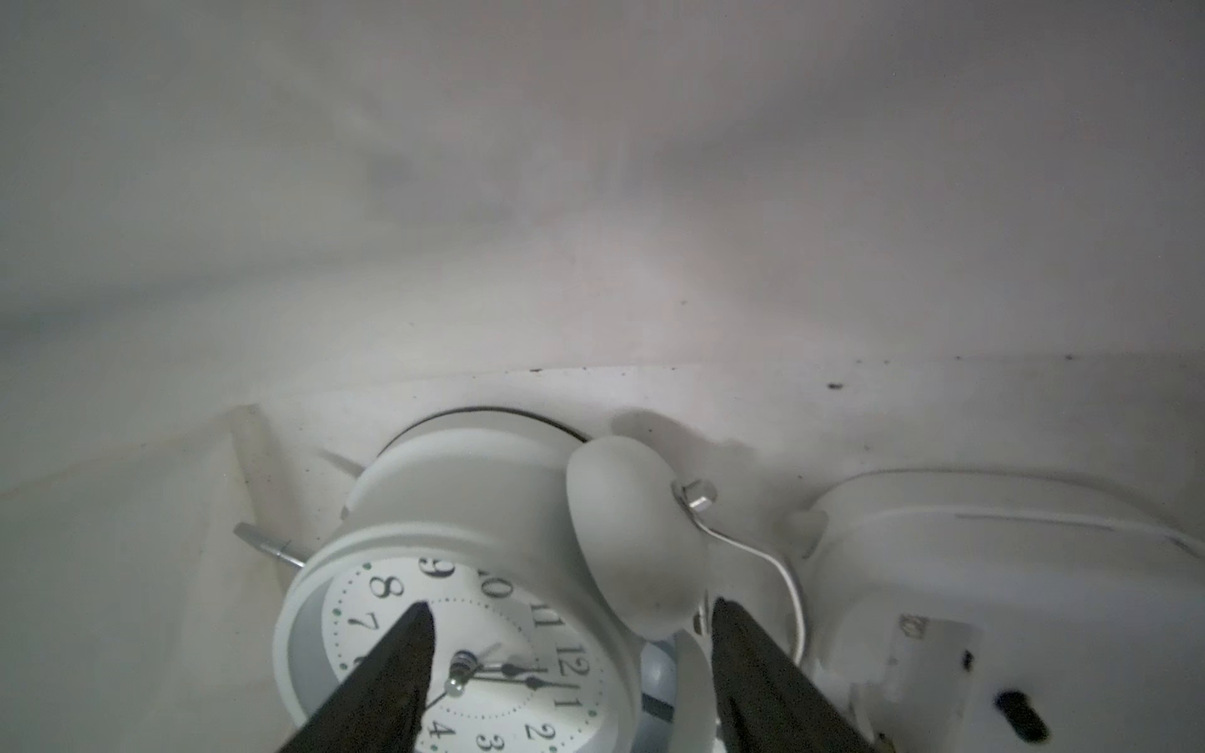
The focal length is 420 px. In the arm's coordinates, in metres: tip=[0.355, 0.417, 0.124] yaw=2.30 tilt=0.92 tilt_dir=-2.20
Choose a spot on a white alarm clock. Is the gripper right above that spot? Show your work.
White alarm clock: pixel (508, 613)
Going straight down, the gripper lands at: (600, 616)
Gap right in the picture ≈ -0.028 m
Gap up in the picture ≈ 0.001 m
Picture right, in the arm's axes = (cos(yaw), sin(yaw)) = (cos(2.30), sin(2.30)) = (-0.666, 0.746)
Picture up, in the arm's axes = (-sin(yaw), cos(yaw)) = (-0.746, -0.666)
Move = gap right · picture right + gap up · picture up = -0.028 · (-0.666, 0.746) + 0.001 · (-0.746, -0.666) = (0.018, -0.022) m
Goal = tip + move = (0.355, 0.417) + (0.018, -0.022) = (0.373, 0.395) m
Distance to move = √(0.018² + (-0.022)²) = 0.028 m
Lined up (within 0.02 m)? 0.028 ≥ 0.02, so no
